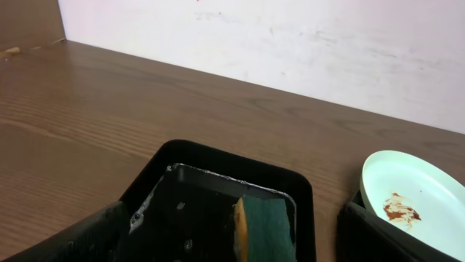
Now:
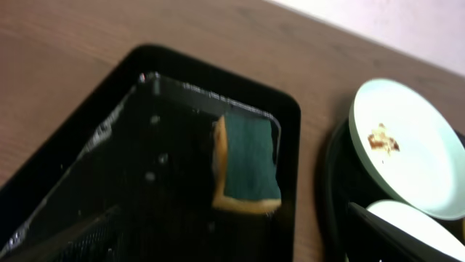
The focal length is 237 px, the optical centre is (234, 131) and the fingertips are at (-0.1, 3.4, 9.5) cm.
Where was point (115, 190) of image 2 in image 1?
out of view
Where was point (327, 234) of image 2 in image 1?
out of view
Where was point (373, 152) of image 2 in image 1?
[393, 222]
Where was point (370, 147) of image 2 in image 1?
[388, 217]
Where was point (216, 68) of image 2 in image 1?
[232, 155]
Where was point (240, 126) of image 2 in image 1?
[257, 208]
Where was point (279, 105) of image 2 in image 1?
[291, 184]
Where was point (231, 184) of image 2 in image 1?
out of view
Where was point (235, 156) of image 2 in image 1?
[255, 237]
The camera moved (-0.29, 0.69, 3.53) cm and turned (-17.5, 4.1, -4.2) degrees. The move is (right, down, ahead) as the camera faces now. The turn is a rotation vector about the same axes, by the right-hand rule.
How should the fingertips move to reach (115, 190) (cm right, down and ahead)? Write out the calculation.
Match in image 1: out of view, so can't triangulate
Estimated depth ≈ 19.0 cm
Right of the camera = (x − centre x) × depth ÷ focal length = (115 − 234) × 19.0 ÷ 237 = -9.5 cm
Down from the camera = (y − centre y) × depth ÷ focal length = (190 − 131) × 19.0 ÷ 237 = 4.7 cm
Offset = (right, down, depth) − fingertips = (-9.5, 4.7, 19.0) − (-0.1, 3.4, 9.5) = (-9.4, 1.3, 9.5) cm
Between the fingers? no
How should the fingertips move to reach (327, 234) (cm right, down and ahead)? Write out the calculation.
Match in image 1: out of view, so can't triangulate
Estimated depth ≈ 22.4 cm
Right of the camera = (x − centre x) × depth ÷ focal length = (327 − 234) × 22.4 ÷ 237 = 8.8 cm
Down from the camera = (y − centre y) × depth ÷ focal length = (234 − 131) × 22.4 ÷ 237 = 9.7 cm
Offset = (right, down, depth) − fingertips = (8.8, 9.7, 22.4) − (-0.1, 3.4, 9.5) = (8.9, 6.3, 12.9) cm
Between the fingers? no
